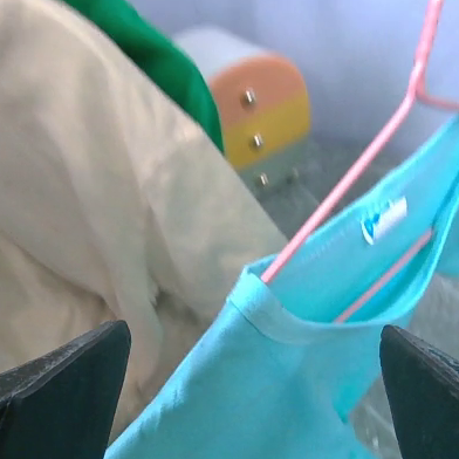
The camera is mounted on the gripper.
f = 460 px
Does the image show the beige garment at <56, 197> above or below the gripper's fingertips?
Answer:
above
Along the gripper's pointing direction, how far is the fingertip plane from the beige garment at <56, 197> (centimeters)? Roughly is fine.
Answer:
24
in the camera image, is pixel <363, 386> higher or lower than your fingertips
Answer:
lower
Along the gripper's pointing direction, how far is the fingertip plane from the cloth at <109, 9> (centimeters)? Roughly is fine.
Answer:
28
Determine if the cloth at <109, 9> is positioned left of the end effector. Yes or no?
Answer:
yes
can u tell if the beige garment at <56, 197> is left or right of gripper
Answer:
left
